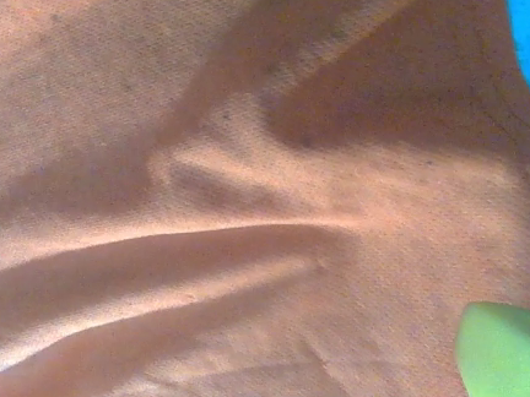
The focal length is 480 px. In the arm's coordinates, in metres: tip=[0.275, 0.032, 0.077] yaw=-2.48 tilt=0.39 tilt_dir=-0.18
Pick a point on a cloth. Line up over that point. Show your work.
Cloth: at (189, 114)
Spot straight below the gripper: (269, 222)
Gap right in the image ~ -0.026 m
Gap up in the image ~ 0.035 m
Image right, in the arm's axes = (cos(yaw), sin(yaw)) = (cos(-2.48), sin(-2.48)) = (-0.789, -0.614)
Image up, in the arm's axes = (-sin(yaw), cos(yaw)) = (0.614, -0.789)
Move = gap right * image right + gap up * image up = -0.026 * (-0.789, -0.614) + 0.035 * (0.614, -0.789) = (0.042, -0.012) m
Target = tip + move = (0.275, 0.032) + (0.042, -0.012) = (0.317, 0.020) m
Length of the move = sqrt(0.042**2 + (-0.012)**2) = 0.044 m
Already lined up (within 0.02 m)? 0.044 >= 0.02, so no
